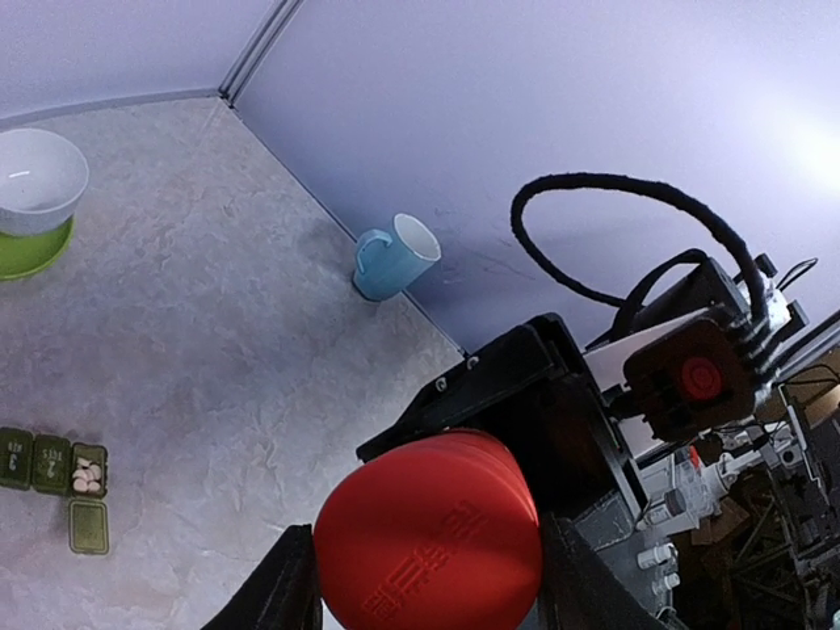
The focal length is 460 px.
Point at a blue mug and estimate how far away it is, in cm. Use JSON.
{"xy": [394, 257], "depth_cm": 58.9}
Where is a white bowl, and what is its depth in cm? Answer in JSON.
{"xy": [37, 177], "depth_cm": 32.9}
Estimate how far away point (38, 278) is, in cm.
32.0
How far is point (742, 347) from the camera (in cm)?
11.2
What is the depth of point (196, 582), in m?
0.286
